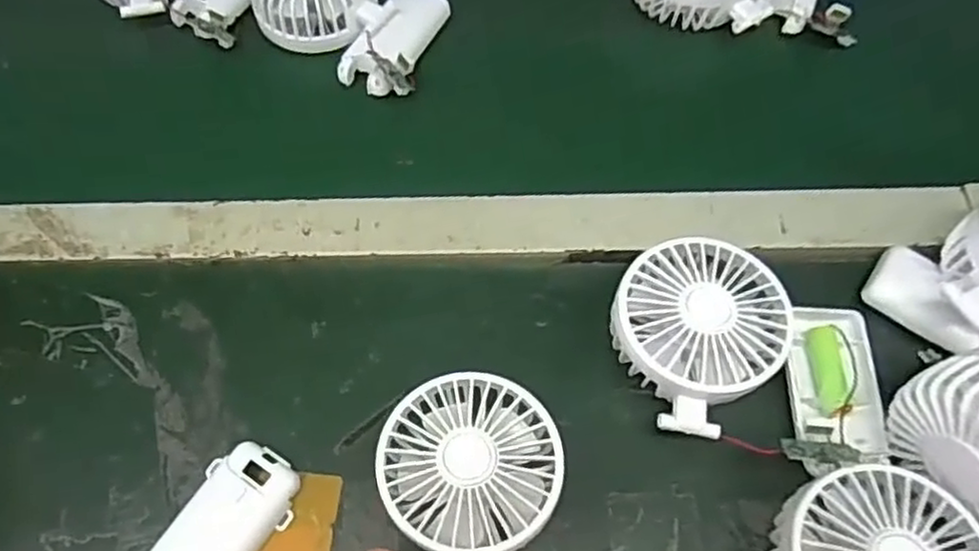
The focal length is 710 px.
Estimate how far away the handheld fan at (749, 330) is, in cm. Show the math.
Opposite edges: (610, 311), (879, 392)
True size ≈ 14.9 cm
Size in the image = √((879 − 610)² + (392 − 311)²) = 281 px
Distance = focal length × true size ÷ size in the image = 710 × 14.9 ÷ 281 = 37.6 cm
